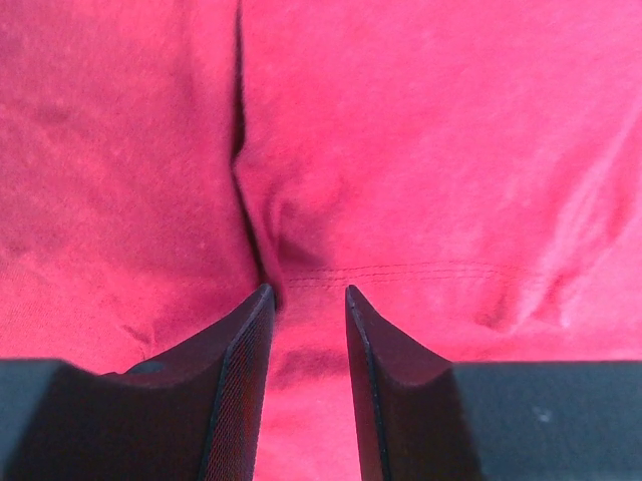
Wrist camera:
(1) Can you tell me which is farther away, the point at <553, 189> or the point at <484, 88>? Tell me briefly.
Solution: Probably the point at <553, 189>.
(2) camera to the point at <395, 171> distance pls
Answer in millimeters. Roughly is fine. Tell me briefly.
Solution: 156 mm.
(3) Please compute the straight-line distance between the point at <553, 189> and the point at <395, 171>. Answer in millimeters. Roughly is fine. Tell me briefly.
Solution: Around 76 mm.
